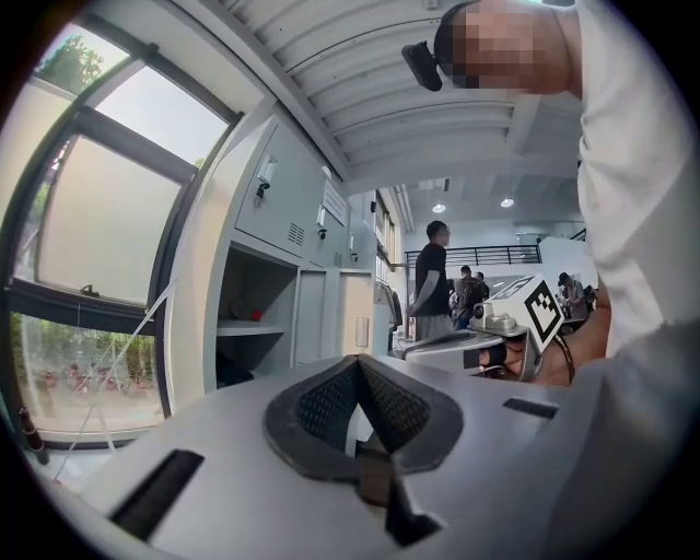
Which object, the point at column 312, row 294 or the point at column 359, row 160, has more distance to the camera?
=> The point at column 359, row 160, by depth.
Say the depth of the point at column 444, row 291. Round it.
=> I'd say 4 feet.
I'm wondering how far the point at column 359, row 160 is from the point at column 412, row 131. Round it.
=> Roughly 2 feet in a straight line.
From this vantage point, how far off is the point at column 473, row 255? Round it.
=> I'd say 18 feet.
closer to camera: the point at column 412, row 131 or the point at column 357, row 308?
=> It's the point at column 357, row 308.
